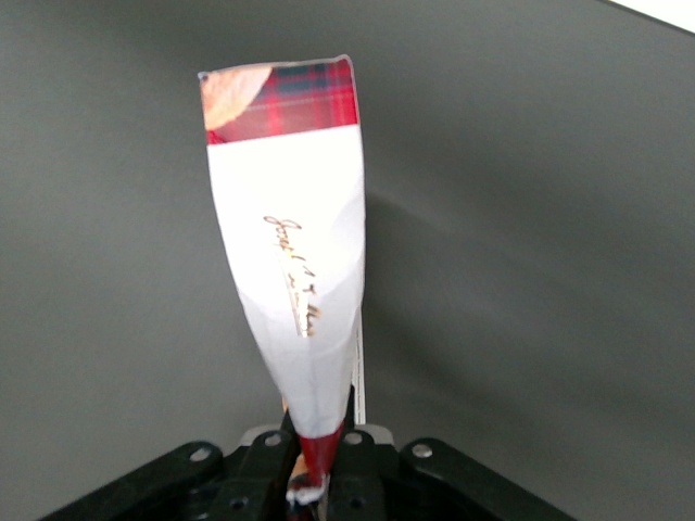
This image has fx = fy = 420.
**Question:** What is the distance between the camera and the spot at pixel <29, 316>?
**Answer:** approx. 25.9 cm

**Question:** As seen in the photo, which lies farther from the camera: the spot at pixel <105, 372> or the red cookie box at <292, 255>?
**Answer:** the spot at pixel <105, 372>

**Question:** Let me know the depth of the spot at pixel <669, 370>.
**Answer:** approx. 22.9 cm

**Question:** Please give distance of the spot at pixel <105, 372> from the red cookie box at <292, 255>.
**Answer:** approx. 20.8 cm

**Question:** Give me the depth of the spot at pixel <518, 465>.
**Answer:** approx. 23.3 cm

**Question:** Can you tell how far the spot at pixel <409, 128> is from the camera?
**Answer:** approx. 24.5 cm

